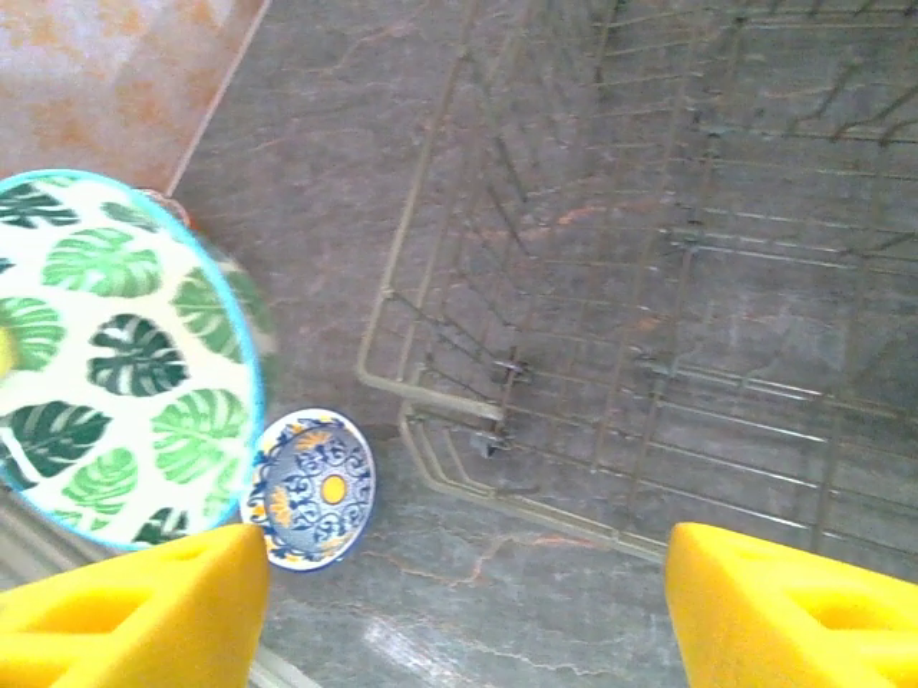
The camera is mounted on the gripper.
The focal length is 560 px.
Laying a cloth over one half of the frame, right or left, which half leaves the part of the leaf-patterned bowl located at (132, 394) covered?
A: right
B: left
B
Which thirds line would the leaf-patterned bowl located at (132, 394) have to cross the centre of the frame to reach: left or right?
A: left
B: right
B
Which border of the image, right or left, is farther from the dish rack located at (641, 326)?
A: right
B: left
B
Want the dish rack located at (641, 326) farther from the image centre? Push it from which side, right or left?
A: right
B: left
B
